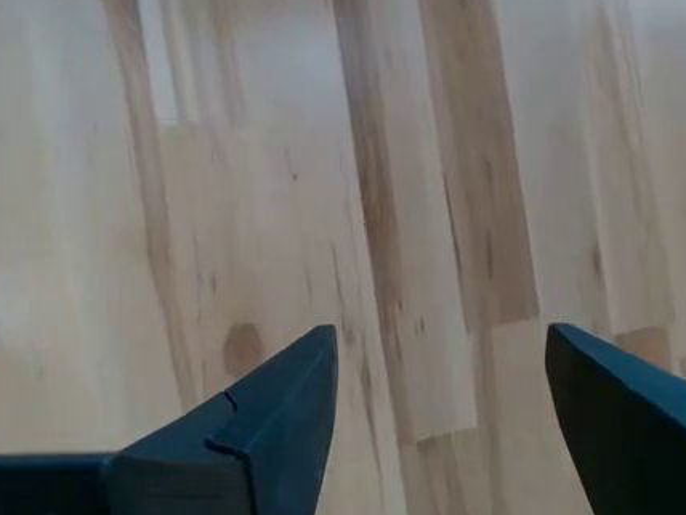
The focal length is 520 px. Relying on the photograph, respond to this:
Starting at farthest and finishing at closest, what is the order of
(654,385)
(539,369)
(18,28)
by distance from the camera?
1. (539,369)
2. (18,28)
3. (654,385)

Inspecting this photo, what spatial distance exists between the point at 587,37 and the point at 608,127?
52mm

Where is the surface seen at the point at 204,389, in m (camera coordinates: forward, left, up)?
(0.242, 0.062, -0.059)

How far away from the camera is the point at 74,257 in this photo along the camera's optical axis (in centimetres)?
23.5

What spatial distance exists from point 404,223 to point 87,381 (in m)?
0.16

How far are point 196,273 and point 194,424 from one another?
18.2cm

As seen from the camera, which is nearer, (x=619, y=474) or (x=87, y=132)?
(x=619, y=474)

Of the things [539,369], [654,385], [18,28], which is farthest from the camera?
[539,369]

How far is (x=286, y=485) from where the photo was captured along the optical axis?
0.236 feet

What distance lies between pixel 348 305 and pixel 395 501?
100 millimetres

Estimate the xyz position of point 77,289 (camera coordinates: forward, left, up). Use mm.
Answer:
(234, 112, -14)

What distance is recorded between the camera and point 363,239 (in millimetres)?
256

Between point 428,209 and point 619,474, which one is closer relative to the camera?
point 619,474

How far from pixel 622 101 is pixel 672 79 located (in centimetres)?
4.0

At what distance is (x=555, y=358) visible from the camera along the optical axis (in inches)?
3.84

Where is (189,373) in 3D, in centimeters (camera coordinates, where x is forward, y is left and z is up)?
(24.1, 6.8, -5.2)

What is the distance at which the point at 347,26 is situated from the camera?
0.842ft

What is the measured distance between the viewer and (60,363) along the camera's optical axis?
0.23 m

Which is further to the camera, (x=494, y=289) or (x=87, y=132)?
(x=494, y=289)

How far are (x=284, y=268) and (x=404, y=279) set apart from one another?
0.06 metres

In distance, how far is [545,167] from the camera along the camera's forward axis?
0.898 ft

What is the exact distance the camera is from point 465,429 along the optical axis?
263mm

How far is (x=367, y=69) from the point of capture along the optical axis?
0.26 metres
